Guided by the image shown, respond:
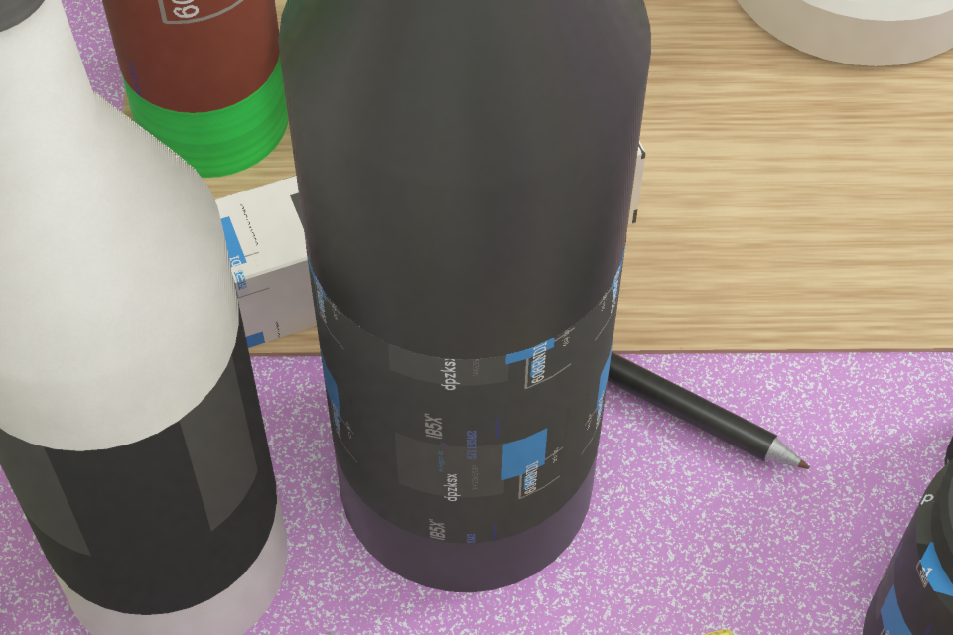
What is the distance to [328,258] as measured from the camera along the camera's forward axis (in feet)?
1.50

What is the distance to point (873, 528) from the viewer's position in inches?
24.04

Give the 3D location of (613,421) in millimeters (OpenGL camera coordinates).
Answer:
(49, -37, -632)

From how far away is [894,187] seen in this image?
0.68 m

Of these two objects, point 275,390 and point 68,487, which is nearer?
point 68,487

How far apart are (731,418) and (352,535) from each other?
136mm

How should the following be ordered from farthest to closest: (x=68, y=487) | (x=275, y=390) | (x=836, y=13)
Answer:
(x=836, y=13)
(x=275, y=390)
(x=68, y=487)

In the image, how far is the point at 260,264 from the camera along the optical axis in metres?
0.61

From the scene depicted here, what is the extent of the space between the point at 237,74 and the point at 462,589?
200 millimetres

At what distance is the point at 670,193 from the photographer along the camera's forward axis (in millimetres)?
680

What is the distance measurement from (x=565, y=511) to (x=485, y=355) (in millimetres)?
126

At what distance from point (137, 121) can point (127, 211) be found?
0.893 feet

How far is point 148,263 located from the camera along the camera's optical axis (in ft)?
1.38

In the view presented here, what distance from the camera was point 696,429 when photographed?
2.068ft

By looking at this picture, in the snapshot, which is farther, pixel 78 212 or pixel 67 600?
pixel 67 600

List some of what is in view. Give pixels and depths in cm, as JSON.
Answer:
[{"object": "pen", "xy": [700, 413], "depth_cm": 62.0}]

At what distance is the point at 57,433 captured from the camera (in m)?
0.45

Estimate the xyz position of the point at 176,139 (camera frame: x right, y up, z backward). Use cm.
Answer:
(-11.2, 6.6, -66.5)
